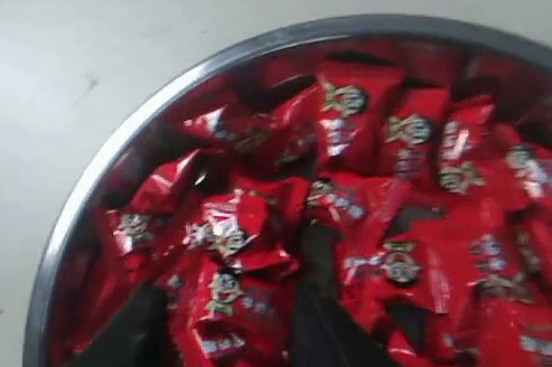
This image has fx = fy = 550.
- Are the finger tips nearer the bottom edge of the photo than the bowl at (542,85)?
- Yes.
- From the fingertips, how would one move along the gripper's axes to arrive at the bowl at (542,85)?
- Right: 3.9 inches, up: 1.5 inches and forward: 2.8 inches.
